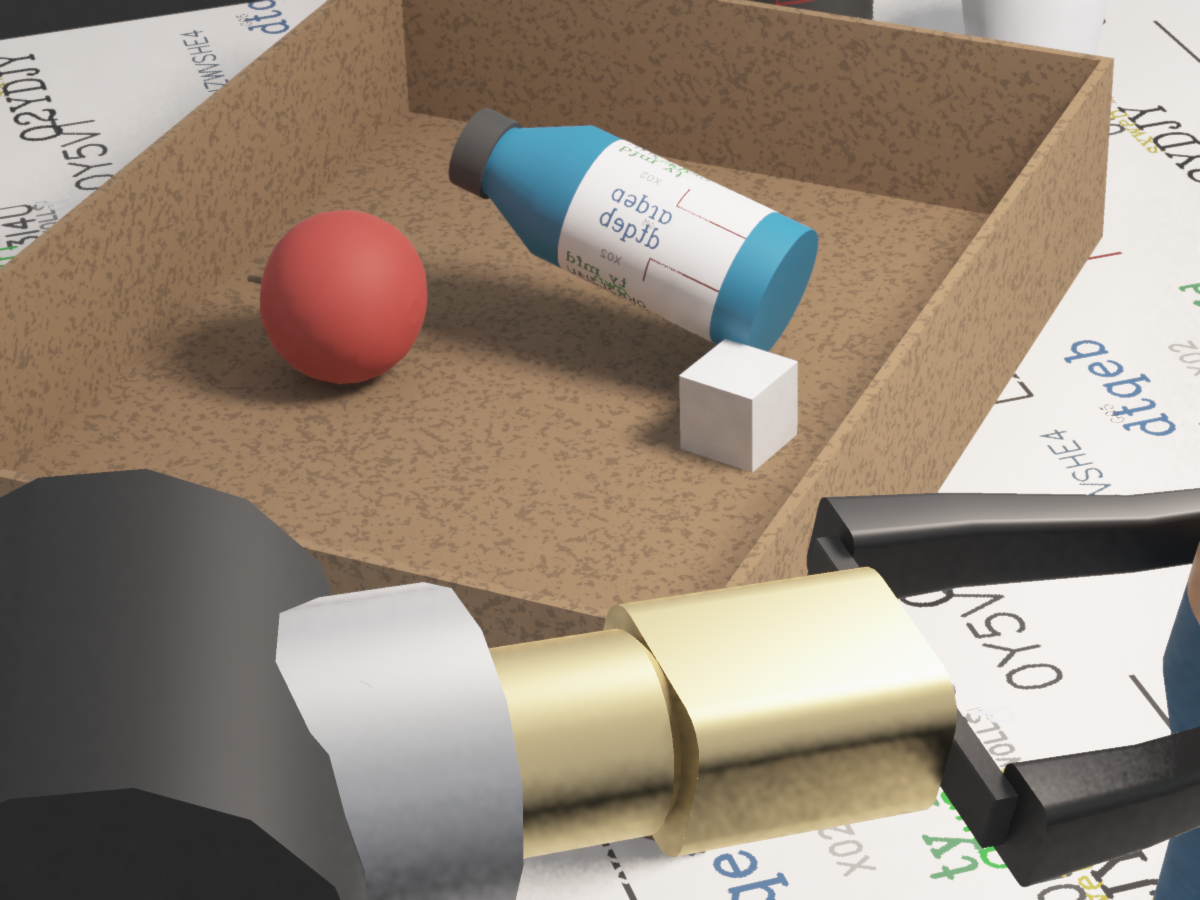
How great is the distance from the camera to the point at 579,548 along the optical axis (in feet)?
3.45

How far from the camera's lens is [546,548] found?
41.37 inches

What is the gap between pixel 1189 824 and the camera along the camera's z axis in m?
0.66

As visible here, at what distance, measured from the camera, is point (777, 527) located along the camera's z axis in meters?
0.93

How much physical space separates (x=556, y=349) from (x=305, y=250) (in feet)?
0.34

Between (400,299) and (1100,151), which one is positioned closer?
(400,299)

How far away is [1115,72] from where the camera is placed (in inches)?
53.14

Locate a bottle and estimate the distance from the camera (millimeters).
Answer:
(641, 226), 1103 millimeters

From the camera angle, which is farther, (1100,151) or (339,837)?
(1100,151)

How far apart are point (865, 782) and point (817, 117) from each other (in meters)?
0.63

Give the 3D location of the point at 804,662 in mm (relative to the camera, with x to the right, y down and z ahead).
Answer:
(41, 43, 648)

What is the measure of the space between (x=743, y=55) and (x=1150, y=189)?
0.554 ft

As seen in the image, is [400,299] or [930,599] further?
[400,299]

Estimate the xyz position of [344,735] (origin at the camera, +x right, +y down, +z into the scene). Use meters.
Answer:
(-0.047, 0.053, 0.593)

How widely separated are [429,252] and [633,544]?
218mm

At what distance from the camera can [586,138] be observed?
1.12 meters

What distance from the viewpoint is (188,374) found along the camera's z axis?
115.2cm

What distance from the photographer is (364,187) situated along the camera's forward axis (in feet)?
4.17
